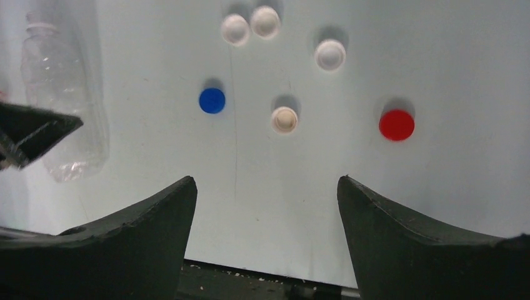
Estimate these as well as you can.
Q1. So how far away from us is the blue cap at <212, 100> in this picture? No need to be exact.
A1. about 31 cm

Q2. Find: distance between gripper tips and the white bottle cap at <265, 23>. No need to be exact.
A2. about 21 cm

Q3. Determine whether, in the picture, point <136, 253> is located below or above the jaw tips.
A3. below

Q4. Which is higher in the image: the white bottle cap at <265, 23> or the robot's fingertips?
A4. the white bottle cap at <265, 23>

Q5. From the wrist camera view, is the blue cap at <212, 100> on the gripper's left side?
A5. yes

